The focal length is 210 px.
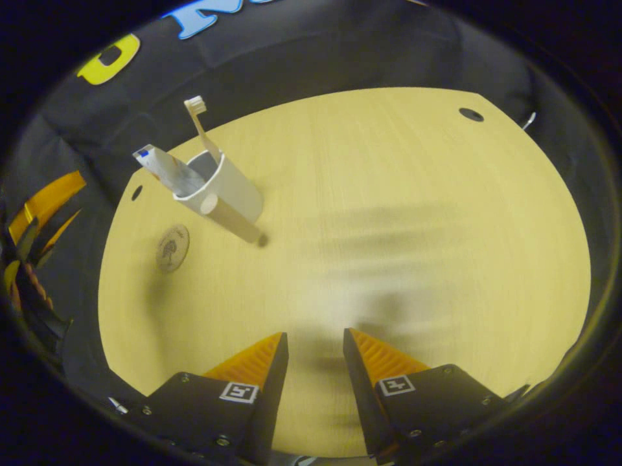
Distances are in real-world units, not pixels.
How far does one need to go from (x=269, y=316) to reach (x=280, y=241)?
0.096 m

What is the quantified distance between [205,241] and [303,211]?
0.150 metres

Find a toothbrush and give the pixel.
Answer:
[197, 120]

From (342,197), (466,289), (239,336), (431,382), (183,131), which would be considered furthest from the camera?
(183,131)

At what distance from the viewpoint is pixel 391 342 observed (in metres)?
0.163

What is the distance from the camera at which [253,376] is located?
7.7 cm

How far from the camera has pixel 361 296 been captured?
18.8cm

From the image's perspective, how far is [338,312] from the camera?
18.6cm

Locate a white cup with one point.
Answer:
(226, 194)

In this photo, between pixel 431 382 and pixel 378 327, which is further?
pixel 378 327

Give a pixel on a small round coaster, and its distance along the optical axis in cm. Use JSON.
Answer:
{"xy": [172, 248], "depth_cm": 29.7}

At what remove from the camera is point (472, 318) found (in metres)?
0.145

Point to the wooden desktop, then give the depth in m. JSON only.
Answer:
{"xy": [398, 194], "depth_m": 0.229}

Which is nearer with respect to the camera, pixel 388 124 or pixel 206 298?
pixel 206 298

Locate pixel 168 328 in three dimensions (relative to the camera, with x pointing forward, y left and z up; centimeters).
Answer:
(22.7, 20.7, -15.2)

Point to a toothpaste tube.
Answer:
[161,167]

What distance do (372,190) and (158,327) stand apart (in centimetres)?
37.4

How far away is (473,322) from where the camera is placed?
0.143m

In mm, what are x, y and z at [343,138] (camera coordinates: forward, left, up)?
(304, -52, 169)

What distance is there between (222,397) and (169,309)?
26.1 cm

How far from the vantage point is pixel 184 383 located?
2.21 inches

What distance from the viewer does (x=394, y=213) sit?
8.63 inches
